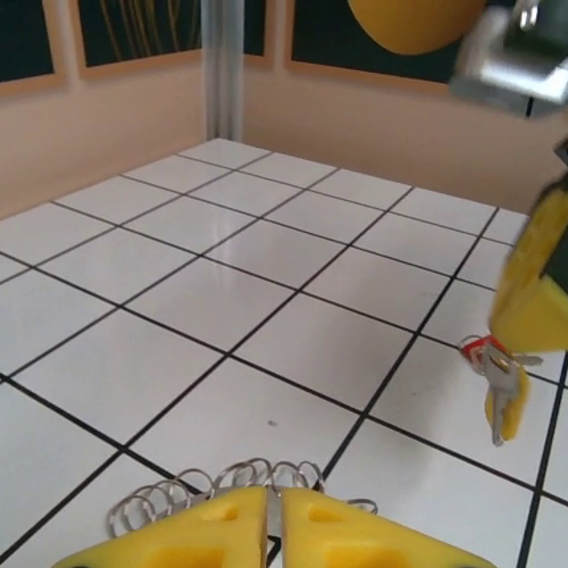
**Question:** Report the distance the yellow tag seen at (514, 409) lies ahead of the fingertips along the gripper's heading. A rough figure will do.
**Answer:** about 0.11 m

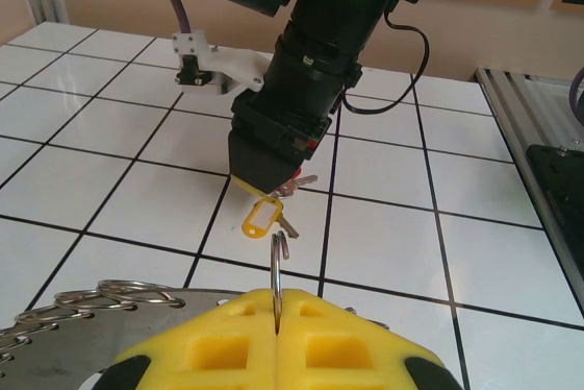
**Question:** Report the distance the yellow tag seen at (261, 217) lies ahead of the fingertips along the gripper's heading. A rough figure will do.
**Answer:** about 0.24 m

